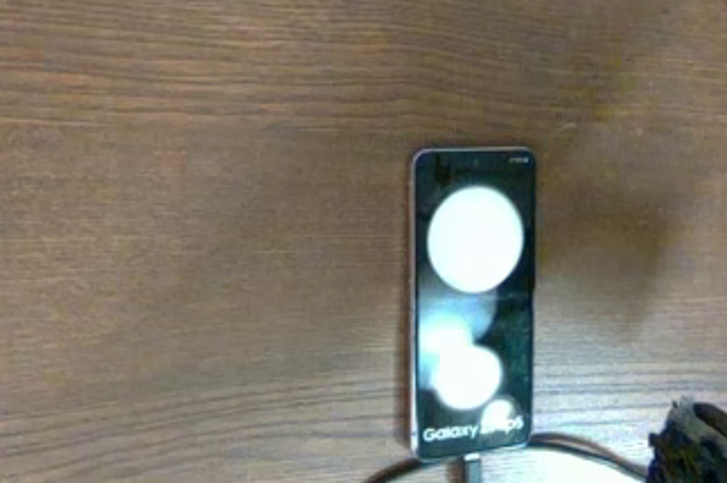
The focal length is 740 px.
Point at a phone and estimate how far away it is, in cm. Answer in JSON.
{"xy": [475, 183], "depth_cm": 38.2}
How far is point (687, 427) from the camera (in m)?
0.095
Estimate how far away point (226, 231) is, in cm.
35.6
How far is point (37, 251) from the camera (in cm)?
33.2
